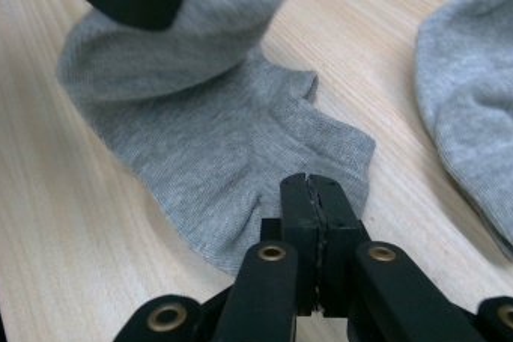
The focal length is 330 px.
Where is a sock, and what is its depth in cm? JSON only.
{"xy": [199, 112], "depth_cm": 13.4}
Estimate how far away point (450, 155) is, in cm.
11.3
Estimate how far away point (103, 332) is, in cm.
10.3
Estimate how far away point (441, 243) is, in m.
0.11
